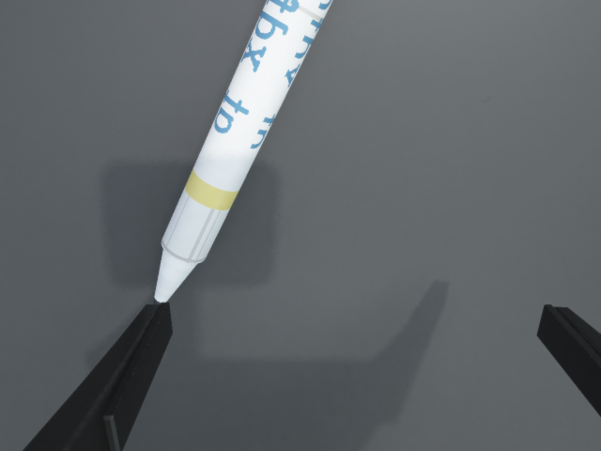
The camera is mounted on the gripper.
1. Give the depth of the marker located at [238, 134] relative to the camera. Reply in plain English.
I'd estimate 5.1 inches.
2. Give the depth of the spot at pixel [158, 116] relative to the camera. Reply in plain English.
I'd estimate 5.6 inches.
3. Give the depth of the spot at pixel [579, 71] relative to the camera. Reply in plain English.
I'd estimate 5.3 inches.
